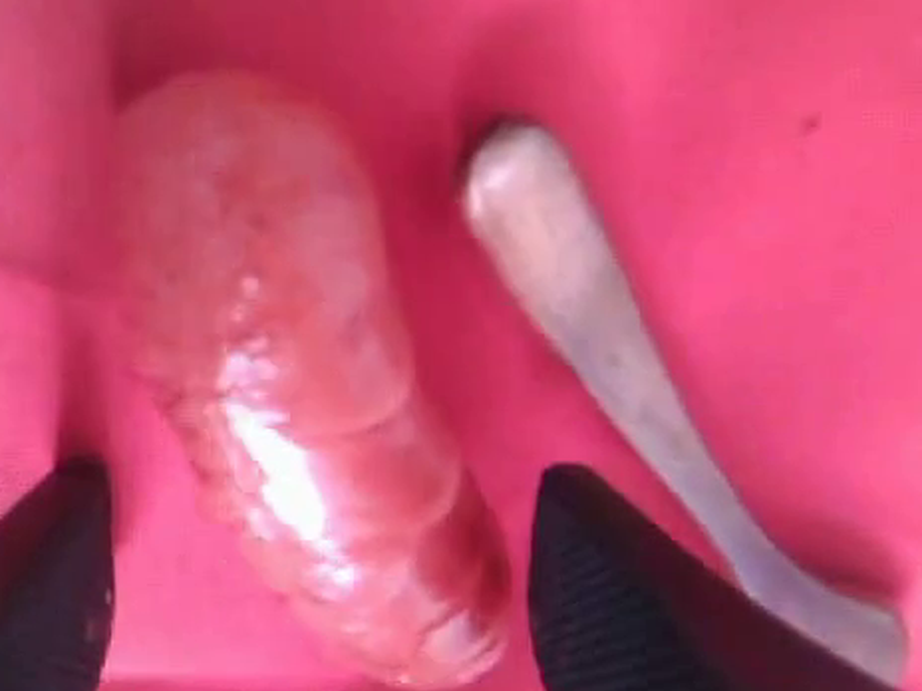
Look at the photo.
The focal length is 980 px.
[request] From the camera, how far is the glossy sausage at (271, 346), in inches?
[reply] 3.6 in.
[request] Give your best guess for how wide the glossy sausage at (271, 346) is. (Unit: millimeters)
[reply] About 26 mm.
